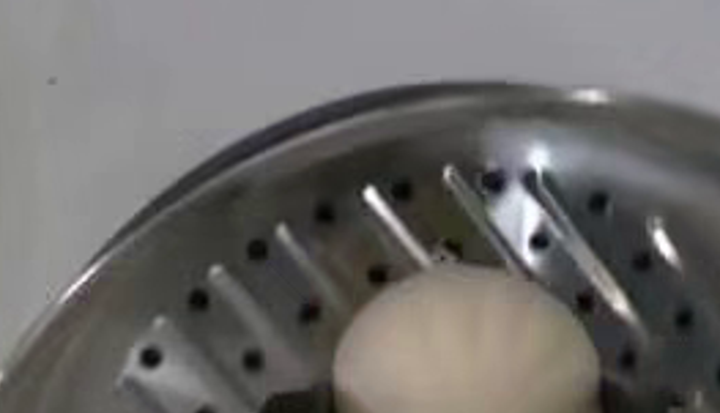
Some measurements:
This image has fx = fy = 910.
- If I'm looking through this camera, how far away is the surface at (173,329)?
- About 281 millimeters
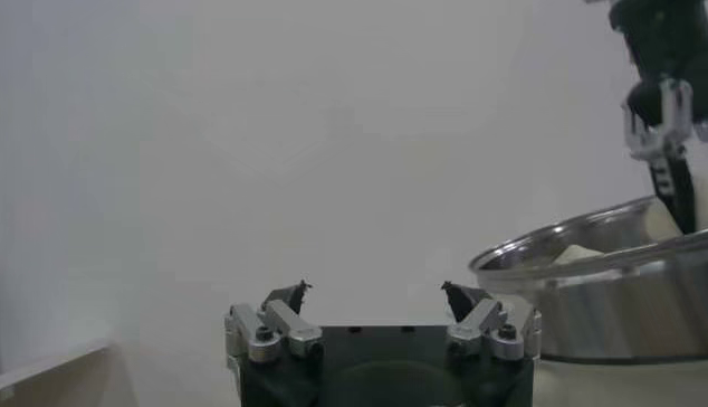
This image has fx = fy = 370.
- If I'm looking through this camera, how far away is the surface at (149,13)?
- About 628 millimeters
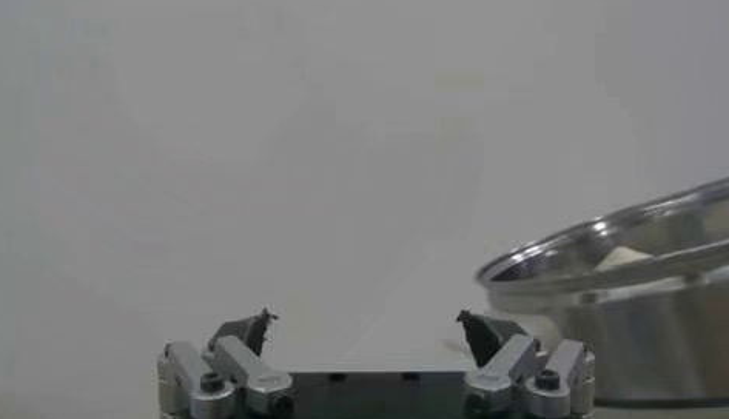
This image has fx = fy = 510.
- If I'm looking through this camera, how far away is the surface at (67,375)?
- About 599 millimeters
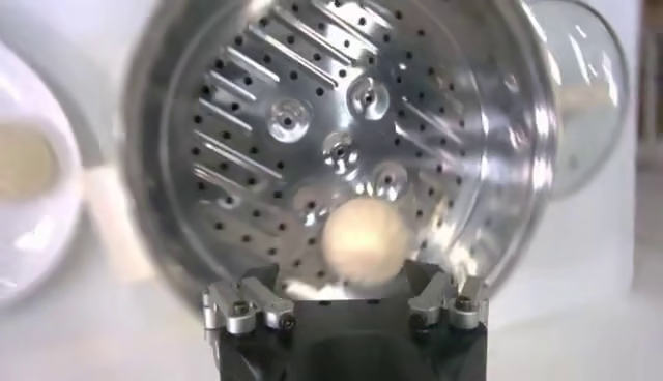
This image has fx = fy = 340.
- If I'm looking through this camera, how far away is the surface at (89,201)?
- About 219 millimeters
